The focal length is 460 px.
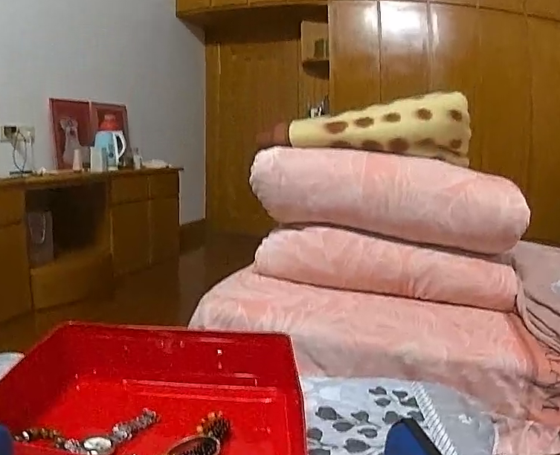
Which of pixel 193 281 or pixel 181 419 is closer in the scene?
pixel 181 419

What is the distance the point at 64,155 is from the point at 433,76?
259.6 cm

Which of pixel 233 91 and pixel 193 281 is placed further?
pixel 233 91

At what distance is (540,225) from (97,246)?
3.023 metres

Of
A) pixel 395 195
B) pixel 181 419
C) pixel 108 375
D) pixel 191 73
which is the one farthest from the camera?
pixel 191 73

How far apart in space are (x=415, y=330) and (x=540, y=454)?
359 mm

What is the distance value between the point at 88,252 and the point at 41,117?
88.3 centimetres

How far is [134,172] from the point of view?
252.7 cm

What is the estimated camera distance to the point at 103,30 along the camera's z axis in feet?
9.157

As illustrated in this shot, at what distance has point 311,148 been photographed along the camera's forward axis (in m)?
1.076

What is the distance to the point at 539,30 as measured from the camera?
2.835 m

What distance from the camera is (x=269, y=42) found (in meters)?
3.924

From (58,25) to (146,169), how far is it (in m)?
1.090

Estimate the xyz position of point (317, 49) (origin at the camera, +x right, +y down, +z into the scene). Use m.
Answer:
(0.342, -1.457, 3.546)

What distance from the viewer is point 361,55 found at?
3268mm

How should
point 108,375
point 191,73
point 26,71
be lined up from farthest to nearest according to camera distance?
point 191,73, point 26,71, point 108,375

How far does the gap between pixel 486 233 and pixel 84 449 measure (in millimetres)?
880

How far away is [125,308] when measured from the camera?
2055mm

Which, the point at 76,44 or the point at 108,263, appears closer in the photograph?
the point at 108,263

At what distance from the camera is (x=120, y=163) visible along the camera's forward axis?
2.477m

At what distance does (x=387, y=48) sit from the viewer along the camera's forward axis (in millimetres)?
3202

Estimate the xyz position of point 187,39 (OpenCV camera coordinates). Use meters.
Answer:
(-0.771, -1.729, 3.861)

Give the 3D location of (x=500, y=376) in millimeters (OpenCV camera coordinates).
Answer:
(411, 248, 730)
